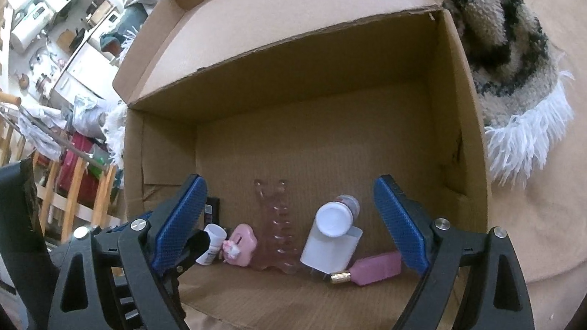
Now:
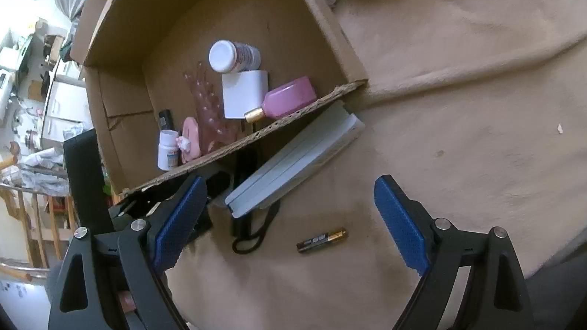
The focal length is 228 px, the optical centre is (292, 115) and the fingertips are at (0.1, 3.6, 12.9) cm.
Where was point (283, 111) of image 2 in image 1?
[368, 282]
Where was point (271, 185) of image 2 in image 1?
out of view
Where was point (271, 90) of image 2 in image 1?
[362, 257]
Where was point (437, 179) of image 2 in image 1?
out of view
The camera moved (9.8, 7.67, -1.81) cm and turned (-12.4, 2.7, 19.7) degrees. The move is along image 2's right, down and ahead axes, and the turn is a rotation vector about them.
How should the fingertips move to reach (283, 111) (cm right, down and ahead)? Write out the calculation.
Same point in image 1: (368, 282)
Lens distortion: too large to triangulate
Estimated depth ~ 18.3 cm
Right of the camera = (x - centre x) * depth / focal length = (283 - 292) * 18.3 / 228 = -0.7 cm
Down from the camera = (y - centre y) * depth / focal length = (111 - 115) * 18.3 / 228 = -0.3 cm
From the fingertips = (right, down, depth) - fingertips = (-0.7, -0.3, 18.3) - (0.1, 3.6, 12.9) = (-0.8, -3.9, 5.4) cm
If I closed now, would that point be between the fingertips? no
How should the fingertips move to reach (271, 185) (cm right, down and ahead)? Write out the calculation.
Same point in image 1: out of view, so can't triangulate
Estimated depth ~ 15.3 cm
Right of the camera = (x - centre x) * depth / focal length = (271 - 292) * 15.3 / 228 = -1.4 cm
Down from the camera = (y - centre y) * depth / focal length = (185 - 115) * 15.3 / 228 = 4.7 cm
From the fingertips = (right, down, depth) - fingertips = (-1.4, 4.7, 15.3) - (0.1, 3.6, 12.9) = (-1.5, 1.1, 2.4) cm
If I closed now, would that point be between the fingertips? no
